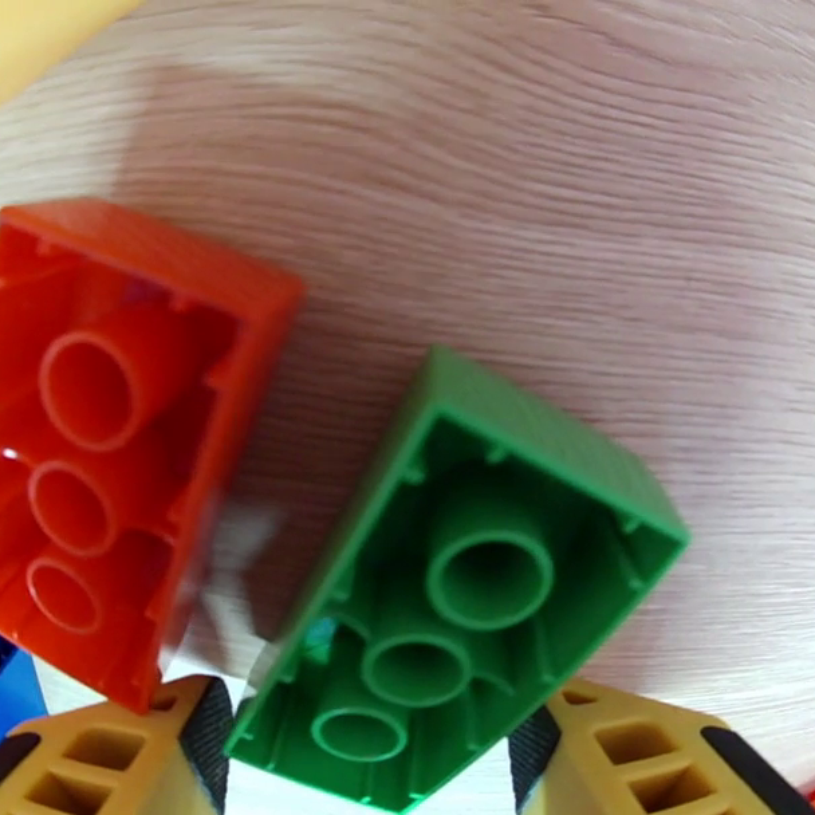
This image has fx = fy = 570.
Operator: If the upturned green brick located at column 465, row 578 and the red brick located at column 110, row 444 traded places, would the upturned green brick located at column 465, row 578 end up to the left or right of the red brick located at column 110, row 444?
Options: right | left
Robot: left
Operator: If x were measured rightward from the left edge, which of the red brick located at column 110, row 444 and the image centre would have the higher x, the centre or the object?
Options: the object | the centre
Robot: the centre
